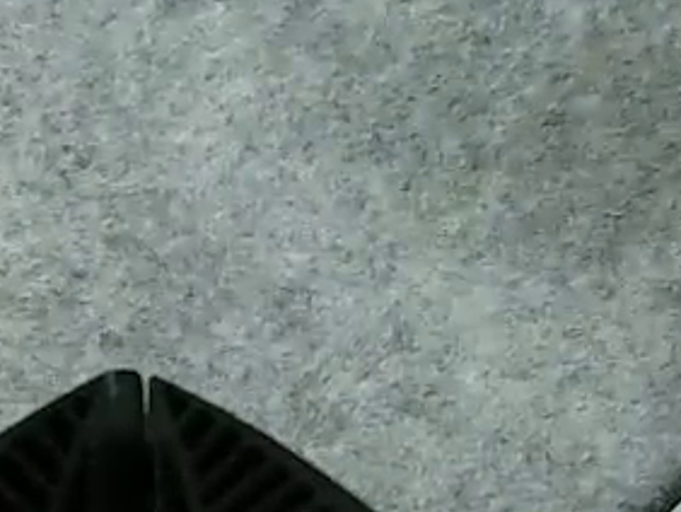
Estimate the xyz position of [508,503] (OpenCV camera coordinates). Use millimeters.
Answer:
(35, 52, 239)

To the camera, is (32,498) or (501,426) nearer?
(32,498)

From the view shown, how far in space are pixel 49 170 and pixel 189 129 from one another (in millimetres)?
26

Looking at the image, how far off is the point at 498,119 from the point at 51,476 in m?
0.11

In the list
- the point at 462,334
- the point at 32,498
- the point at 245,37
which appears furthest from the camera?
the point at 462,334

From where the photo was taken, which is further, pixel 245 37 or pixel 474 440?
pixel 474 440

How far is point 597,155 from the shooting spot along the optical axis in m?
0.20

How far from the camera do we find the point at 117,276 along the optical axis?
7.94 inches

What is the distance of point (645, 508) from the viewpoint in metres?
0.24

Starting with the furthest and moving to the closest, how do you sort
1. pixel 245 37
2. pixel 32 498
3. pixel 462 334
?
1. pixel 462 334
2. pixel 245 37
3. pixel 32 498

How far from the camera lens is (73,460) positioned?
11.1 cm

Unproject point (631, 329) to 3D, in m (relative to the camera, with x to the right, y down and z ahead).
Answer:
(0.055, 0.014, 0.221)

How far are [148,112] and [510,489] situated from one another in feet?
0.37

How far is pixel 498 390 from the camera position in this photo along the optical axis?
224 mm

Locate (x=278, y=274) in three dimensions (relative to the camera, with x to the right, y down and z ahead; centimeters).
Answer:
(-1.1, 0.3, 20.6)

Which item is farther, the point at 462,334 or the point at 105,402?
the point at 462,334

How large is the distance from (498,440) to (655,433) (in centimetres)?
3.2

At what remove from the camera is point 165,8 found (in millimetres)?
179

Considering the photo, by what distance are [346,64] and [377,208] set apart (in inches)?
1.12

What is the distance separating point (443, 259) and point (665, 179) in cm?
4.1

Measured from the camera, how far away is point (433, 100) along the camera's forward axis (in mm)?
193

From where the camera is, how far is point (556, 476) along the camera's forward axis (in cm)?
23.7

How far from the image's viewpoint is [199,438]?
4.66 inches
